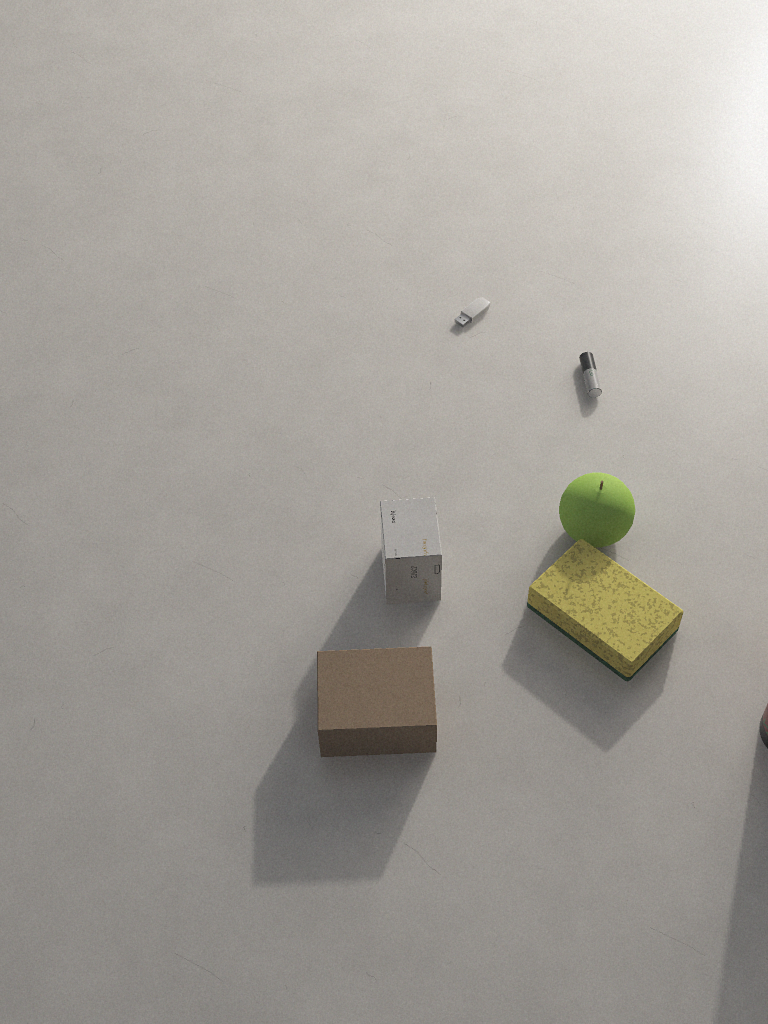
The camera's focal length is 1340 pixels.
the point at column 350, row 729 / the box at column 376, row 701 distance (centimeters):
3.2
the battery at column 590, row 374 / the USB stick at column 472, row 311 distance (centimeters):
14.9
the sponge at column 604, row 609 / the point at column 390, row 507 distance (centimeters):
20.4
